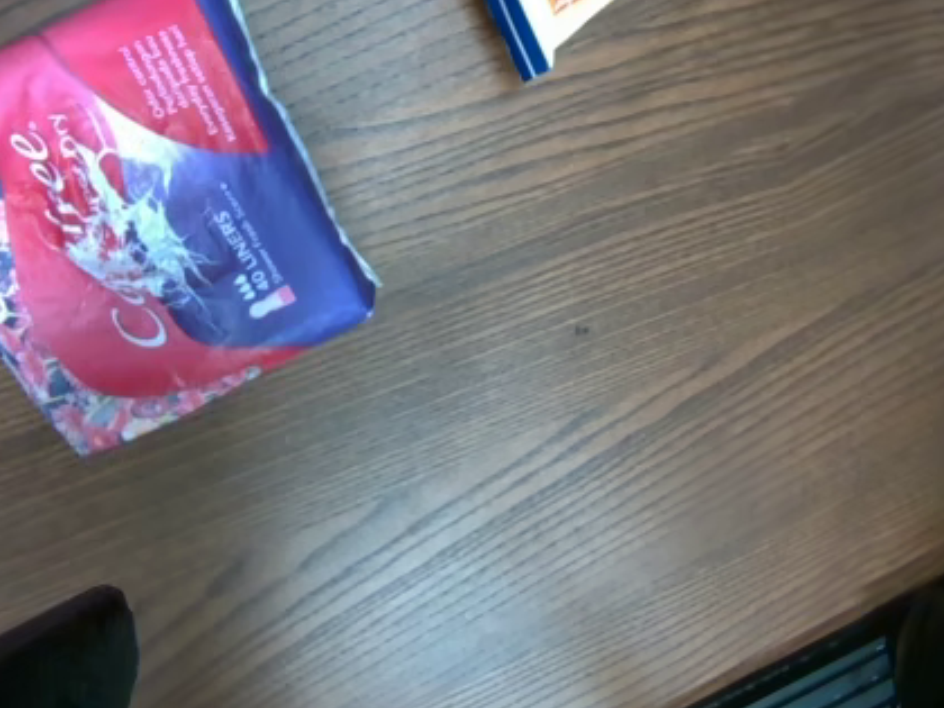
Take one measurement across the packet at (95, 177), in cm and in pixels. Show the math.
True size ≈ 12.6 cm
Edges: (26, 39), (207, 401)
Apparent size = √((207 - 26)² + (401 - 39)²) = 405 px
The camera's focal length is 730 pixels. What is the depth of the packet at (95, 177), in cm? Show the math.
Distance from the camera = focal length · true size / apparent size = 730 · 12.6 / 405 = 22.7 cm
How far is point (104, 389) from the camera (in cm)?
25.2
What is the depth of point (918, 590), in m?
0.456
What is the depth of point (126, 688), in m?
0.096
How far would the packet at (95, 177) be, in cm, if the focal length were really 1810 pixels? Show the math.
Distance from the camera = focal length · true size / apparent size = 1810 · 12.6 / 405 = 56.3 cm
